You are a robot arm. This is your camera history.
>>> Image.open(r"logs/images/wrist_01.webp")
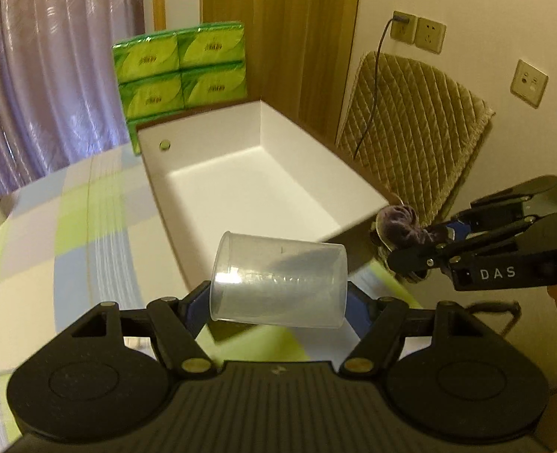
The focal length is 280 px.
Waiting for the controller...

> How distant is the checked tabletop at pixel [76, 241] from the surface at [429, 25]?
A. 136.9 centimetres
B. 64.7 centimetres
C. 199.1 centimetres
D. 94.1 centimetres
D.
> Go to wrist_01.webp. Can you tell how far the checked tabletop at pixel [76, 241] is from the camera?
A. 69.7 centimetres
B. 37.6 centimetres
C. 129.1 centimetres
B.
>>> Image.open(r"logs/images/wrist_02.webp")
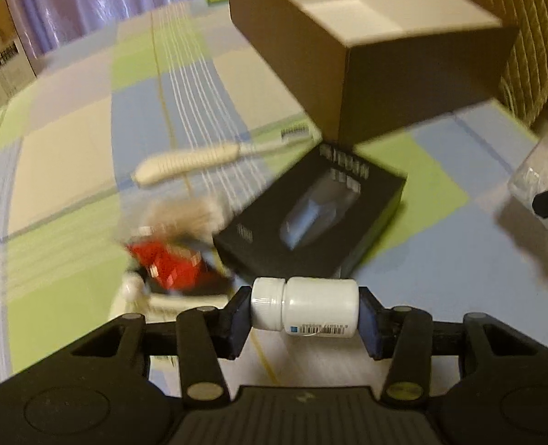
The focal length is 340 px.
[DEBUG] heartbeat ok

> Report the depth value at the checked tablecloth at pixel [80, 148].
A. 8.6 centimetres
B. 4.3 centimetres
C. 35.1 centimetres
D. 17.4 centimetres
C.
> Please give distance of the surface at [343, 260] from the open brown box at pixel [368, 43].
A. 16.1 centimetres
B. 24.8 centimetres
A.
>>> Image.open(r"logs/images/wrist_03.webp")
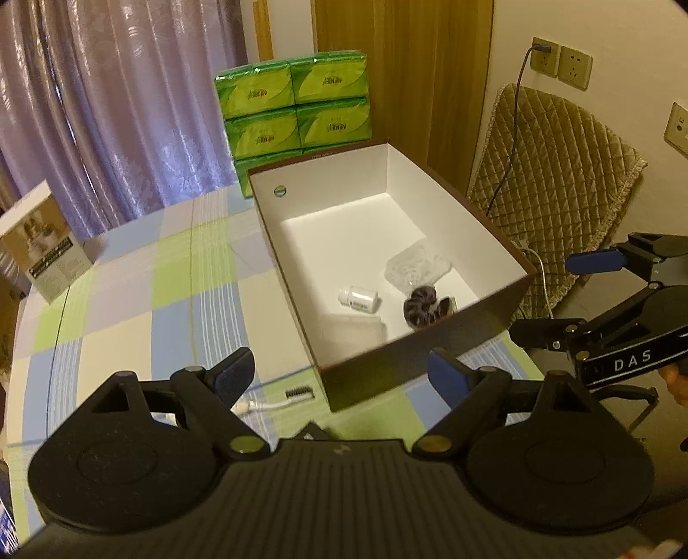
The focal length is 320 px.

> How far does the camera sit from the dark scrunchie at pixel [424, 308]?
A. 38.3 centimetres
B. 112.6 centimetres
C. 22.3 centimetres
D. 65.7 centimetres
A.
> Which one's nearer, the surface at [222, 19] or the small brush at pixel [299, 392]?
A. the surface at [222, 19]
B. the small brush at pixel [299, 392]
B.
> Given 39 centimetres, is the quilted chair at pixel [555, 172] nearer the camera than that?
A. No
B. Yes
A.
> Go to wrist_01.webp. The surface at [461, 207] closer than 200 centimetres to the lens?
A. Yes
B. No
A.
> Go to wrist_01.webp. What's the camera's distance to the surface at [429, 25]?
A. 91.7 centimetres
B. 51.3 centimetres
B.
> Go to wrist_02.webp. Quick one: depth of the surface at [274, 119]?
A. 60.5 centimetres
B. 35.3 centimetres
B.
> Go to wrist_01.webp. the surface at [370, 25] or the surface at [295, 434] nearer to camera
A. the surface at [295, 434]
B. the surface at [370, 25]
A.
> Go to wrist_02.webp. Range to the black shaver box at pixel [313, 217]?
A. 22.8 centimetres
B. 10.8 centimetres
A.
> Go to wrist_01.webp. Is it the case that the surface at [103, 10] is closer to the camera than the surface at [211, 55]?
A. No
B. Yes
A.
